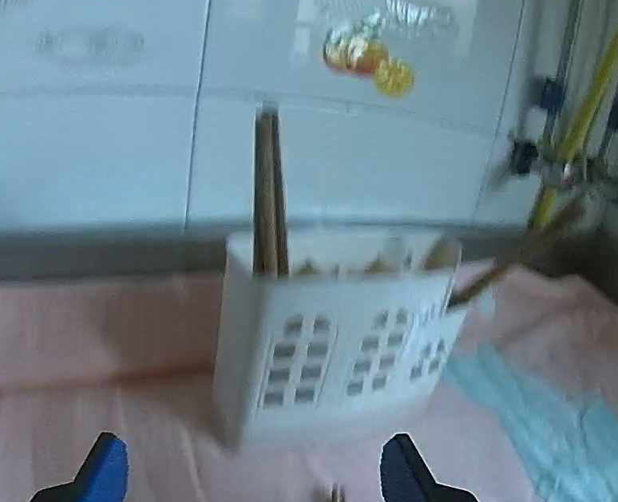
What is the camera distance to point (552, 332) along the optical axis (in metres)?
0.568

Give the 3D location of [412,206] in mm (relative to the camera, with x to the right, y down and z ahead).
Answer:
(107, -47, 502)

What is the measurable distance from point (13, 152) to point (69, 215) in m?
0.067

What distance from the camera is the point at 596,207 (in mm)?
665

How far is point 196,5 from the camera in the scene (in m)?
0.326

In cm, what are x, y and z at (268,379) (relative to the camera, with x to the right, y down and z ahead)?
(-2.5, 8.1, 30.2)

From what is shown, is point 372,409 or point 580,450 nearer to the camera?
point 372,409

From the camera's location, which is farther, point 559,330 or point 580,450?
point 559,330

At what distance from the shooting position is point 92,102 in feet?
1.058

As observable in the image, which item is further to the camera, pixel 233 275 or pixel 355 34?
pixel 355 34

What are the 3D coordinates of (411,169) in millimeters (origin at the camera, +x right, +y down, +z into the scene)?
(103, -82, 481)

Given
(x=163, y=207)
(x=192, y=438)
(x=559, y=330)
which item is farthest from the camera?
(x=559, y=330)

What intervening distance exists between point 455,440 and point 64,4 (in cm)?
45.0

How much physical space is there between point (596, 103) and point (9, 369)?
0.673 m

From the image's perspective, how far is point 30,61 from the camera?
0.287m

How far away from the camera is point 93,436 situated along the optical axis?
0.993 feet

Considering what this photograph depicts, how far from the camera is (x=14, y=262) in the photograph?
0.318m

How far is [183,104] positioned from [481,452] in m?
0.367

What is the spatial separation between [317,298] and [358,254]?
3.54 inches

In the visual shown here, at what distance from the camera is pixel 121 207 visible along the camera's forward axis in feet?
1.204

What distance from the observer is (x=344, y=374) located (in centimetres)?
32.5

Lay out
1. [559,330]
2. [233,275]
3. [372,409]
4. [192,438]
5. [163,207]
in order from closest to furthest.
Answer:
[233,275] → [192,438] → [372,409] → [163,207] → [559,330]

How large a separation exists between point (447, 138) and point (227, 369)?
1.064 feet
